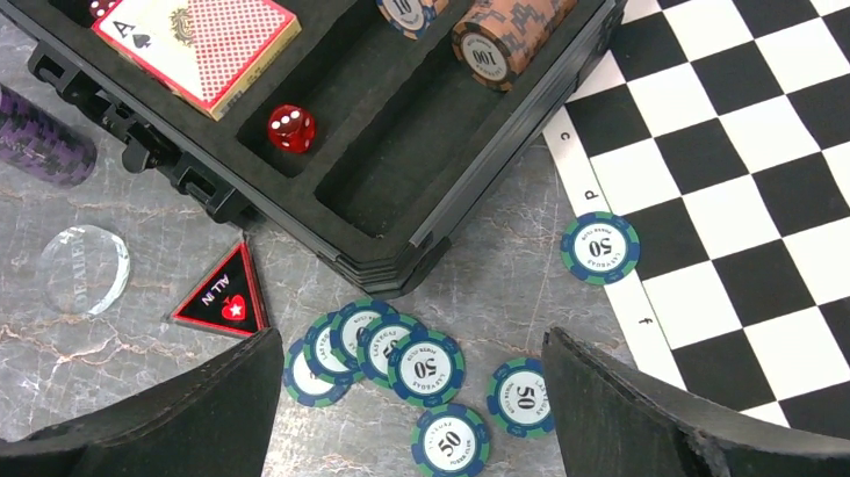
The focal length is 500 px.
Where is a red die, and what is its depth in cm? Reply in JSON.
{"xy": [290, 121], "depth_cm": 24.5}
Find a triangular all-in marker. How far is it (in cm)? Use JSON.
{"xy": [222, 308], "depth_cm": 28.5}
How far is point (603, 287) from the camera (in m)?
0.26
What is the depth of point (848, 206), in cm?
25.3
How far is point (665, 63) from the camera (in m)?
0.28
